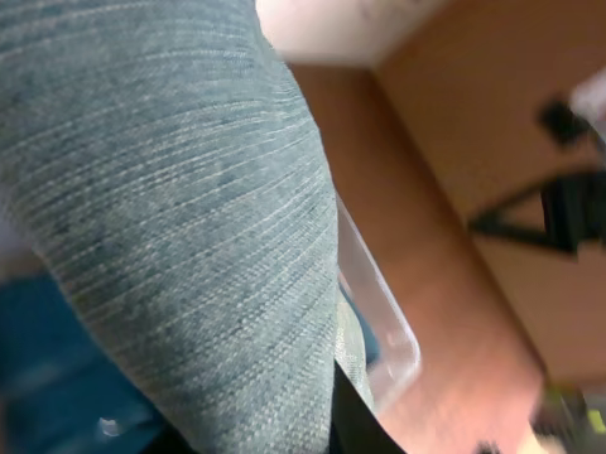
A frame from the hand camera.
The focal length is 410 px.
Question: In terms of distance from the camera, by what margin does point (x=403, y=202) exceed point (x=384, y=353)?
1: 1723 mm
2: 175 mm
3: 375 mm
4: 804 mm
Answer: 3: 375 mm

Question: distance from camera to point (x=559, y=275)?
1: 1767 mm
2: 843 mm
Answer: 2: 843 mm

Question: What's the camera's distance to point (x=417, y=397)?
1: 299 mm
2: 589 mm
Answer: 2: 589 mm

Question: What is the true 3D distance from point (x=559, y=275) to point (x=71, y=429)?
1: 876 mm
2: 1669 mm
3: 3178 mm
Answer: 1: 876 mm

Question: Depth comparison between point (x=71, y=429) and point (x=452, y=175): which is farther?
1: point (x=71, y=429)
2: point (x=452, y=175)
Answer: 2: point (x=452, y=175)

Question: depth of point (x=576, y=372)
1: 455 mm
2: 863 mm
Answer: 2: 863 mm

